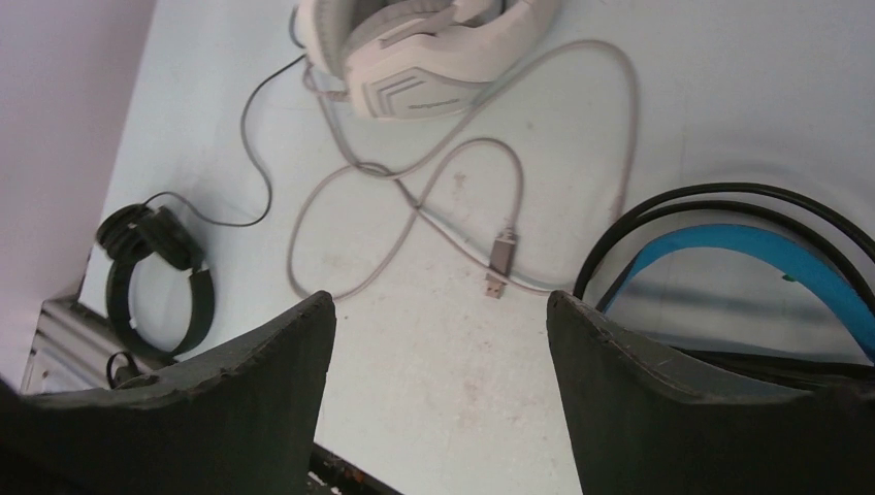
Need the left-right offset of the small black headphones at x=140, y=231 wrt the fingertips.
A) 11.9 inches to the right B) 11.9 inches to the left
B
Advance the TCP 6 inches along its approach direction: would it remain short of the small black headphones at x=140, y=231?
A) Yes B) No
A
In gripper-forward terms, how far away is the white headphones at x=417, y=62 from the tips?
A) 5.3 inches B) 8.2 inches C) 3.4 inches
B
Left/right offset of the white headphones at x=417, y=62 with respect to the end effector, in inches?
0.6 inches to the left
